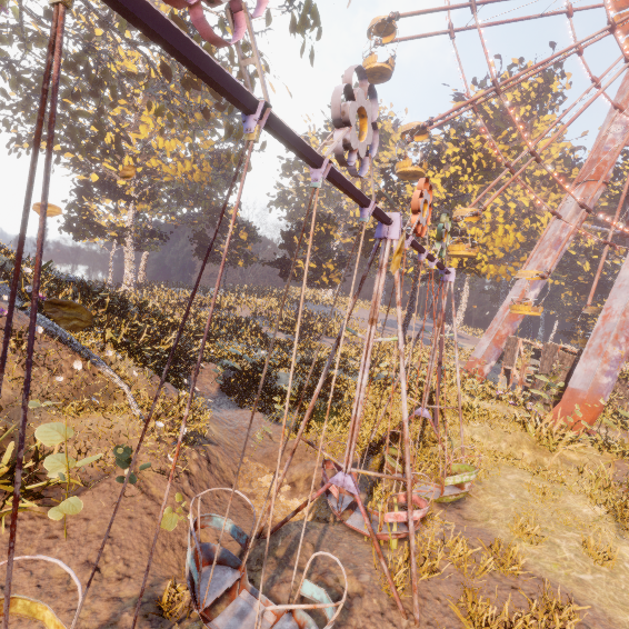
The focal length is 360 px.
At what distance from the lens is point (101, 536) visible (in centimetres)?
611

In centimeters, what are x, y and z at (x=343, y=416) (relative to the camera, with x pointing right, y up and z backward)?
(122, -430, -1509)

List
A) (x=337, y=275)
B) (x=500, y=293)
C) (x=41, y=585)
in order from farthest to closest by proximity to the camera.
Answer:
(x=500, y=293)
(x=337, y=275)
(x=41, y=585)

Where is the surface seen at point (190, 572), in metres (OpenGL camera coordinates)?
(-1.82, -3.77, -5.10)

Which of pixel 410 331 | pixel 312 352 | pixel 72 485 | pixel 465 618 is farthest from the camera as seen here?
pixel 410 331

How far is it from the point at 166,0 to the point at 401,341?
192 inches

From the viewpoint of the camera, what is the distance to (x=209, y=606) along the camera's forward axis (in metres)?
4.90

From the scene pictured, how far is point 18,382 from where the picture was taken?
24.4 feet

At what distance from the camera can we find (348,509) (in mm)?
8207

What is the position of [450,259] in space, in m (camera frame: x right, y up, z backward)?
(11.47, 4.66, -30.67)

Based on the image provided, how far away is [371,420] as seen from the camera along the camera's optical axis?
50.8ft

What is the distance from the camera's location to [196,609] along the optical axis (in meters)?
4.68

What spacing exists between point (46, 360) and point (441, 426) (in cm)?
1359

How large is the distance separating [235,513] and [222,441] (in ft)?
7.90

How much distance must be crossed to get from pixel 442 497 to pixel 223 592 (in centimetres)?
592

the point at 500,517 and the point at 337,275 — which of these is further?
the point at 337,275

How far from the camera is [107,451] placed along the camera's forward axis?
7380 mm

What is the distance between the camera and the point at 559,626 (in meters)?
5.43

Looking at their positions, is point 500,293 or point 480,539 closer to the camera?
point 480,539

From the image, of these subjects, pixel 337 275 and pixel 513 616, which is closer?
pixel 513 616

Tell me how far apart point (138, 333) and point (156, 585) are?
1056cm

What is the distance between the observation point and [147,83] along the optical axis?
20.8 metres

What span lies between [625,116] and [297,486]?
3033cm
